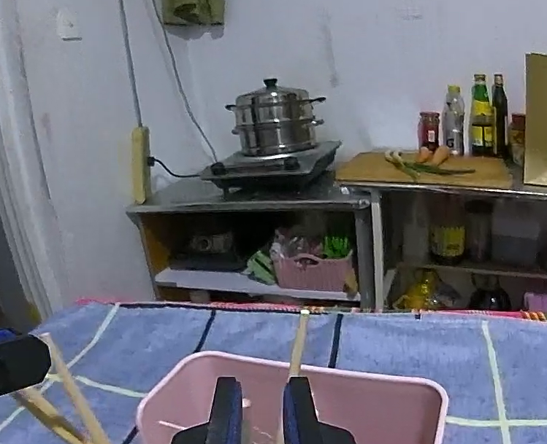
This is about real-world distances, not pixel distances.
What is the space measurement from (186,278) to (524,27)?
4.519 feet

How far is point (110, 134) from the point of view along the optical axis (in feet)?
4.183

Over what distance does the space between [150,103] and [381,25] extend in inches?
31.75

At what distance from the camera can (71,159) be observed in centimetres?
115.7

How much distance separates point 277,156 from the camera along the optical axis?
125.1 centimetres

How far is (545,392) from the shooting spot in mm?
344

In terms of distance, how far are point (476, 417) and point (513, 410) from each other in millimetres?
38

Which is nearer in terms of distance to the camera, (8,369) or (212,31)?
(8,369)

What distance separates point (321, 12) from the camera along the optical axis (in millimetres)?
1434

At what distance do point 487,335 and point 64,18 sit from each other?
1.270 meters

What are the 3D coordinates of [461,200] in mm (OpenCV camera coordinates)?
(585, -78, 1317)

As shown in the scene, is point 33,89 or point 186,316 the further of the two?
point 33,89

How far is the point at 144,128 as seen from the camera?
134.9cm

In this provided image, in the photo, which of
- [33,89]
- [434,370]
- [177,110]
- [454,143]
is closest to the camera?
[434,370]

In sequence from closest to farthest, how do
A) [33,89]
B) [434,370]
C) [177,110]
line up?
[434,370], [33,89], [177,110]

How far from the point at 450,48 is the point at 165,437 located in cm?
142.9

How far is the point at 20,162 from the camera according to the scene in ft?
3.495

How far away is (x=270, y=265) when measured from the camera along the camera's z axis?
4.299 feet

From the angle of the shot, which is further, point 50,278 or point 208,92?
point 208,92

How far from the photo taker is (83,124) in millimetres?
1187

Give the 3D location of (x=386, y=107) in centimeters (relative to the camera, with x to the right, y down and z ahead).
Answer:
(37.8, -39.1, 145.1)

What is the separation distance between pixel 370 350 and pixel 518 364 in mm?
159

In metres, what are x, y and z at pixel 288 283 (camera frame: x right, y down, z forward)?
(0.043, 0.172, 1.258)
